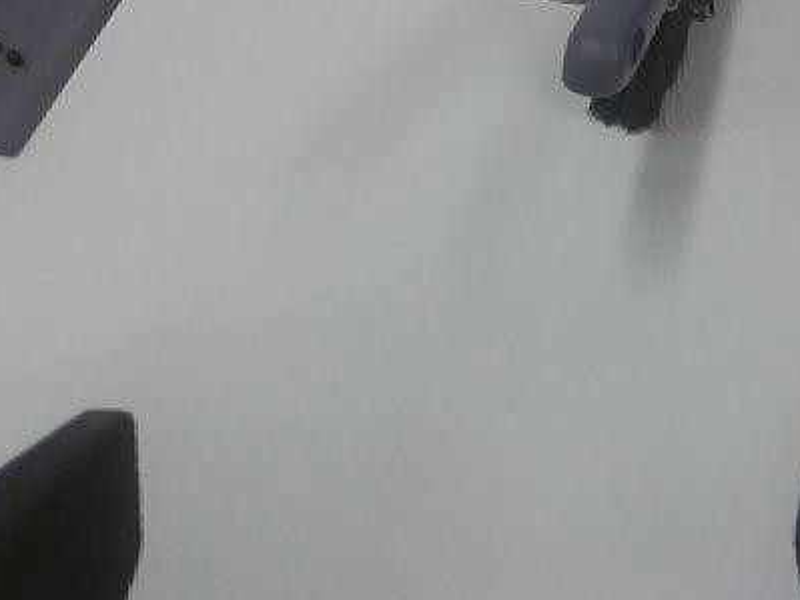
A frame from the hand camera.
The brush handle has a depth from the camera of 41.2 cm.
To reach the brush handle, the hand has to go right.
